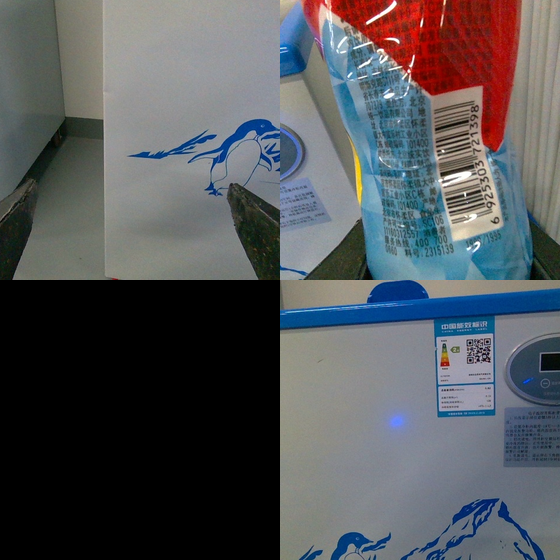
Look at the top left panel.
(1) Are the gripper fingertips closer than 40 centimetres to the penguin decal at pixel column 239, row 158? Write 1 for yes and 0 for no.
Solution: 1
